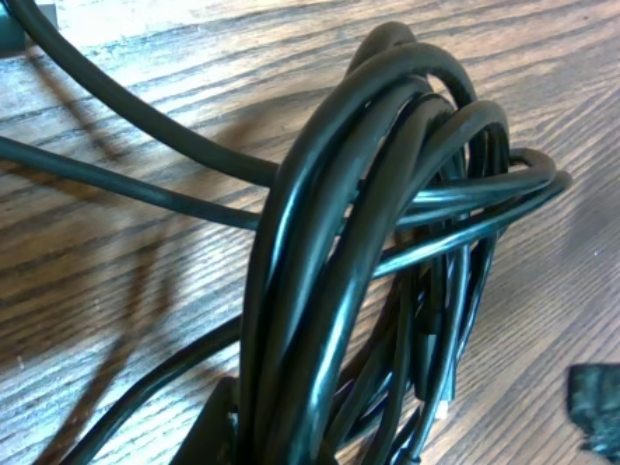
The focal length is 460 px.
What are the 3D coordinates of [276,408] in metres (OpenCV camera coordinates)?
(-0.005, 0.024, 0.061)

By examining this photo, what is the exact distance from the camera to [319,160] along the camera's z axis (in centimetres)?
6.6

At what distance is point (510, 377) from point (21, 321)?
18.4 centimetres

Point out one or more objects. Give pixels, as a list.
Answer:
- strands [290,458]

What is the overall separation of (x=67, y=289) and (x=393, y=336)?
0.311 feet

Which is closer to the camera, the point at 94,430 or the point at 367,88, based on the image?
the point at 367,88

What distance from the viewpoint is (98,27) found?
9.6cm

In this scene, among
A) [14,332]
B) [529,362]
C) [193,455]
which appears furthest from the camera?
[529,362]

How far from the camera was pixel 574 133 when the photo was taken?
19.6cm

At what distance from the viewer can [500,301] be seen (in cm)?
18.6

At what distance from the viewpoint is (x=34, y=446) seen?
99 millimetres

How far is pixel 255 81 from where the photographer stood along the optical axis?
0.386 feet

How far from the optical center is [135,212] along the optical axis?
10.5 cm

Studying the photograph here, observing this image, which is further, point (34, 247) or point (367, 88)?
point (34, 247)

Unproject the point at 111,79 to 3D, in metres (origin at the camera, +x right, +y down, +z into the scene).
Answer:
(-0.043, -0.033, 0.094)

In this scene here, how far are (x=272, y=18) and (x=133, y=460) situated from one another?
12.0cm

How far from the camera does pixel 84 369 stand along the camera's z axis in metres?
0.104

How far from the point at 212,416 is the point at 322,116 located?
0.051 meters
